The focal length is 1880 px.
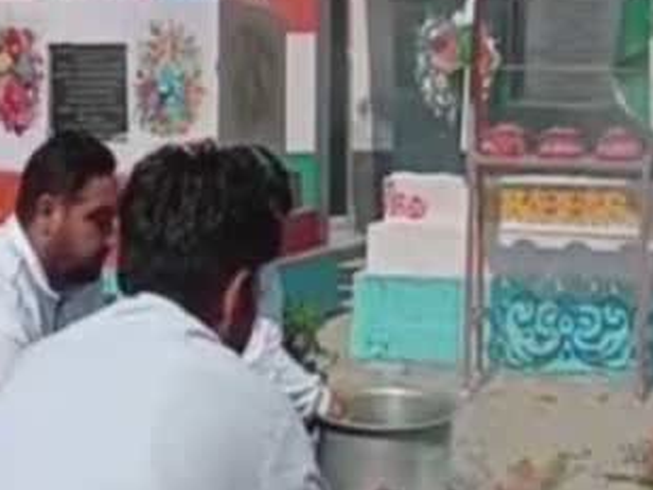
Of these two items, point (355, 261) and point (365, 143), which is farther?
point (365, 143)

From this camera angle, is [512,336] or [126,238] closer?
[126,238]

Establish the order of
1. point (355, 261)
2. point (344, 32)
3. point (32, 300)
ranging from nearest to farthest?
point (32, 300) → point (355, 261) → point (344, 32)

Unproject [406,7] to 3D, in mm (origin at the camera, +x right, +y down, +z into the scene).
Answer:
(526, -1571, 12366)

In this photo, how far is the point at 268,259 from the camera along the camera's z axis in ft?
8.28

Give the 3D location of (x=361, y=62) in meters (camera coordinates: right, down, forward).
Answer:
(0.24, -1.23, 12.65)

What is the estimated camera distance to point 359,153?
42.5ft

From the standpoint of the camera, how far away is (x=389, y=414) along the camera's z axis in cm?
438

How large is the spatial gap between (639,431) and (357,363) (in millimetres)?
1605

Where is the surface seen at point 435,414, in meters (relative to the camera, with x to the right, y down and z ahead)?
(0.25, 0.39, 4.35)

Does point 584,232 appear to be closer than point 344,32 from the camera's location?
Yes

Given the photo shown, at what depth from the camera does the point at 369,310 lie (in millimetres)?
8026

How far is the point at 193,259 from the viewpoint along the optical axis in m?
2.41

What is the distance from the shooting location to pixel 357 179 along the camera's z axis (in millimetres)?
12983

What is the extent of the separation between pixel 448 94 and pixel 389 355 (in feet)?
13.2

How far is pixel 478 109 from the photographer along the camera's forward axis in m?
7.46

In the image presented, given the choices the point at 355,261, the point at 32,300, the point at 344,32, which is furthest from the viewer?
the point at 344,32

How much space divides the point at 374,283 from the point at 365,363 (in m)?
0.38

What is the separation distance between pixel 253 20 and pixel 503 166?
1.22 meters

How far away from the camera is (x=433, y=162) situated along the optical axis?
473 inches

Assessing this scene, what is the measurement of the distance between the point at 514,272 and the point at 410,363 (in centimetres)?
61

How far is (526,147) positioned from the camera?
739 cm

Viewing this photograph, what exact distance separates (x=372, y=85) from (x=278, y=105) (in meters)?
4.56
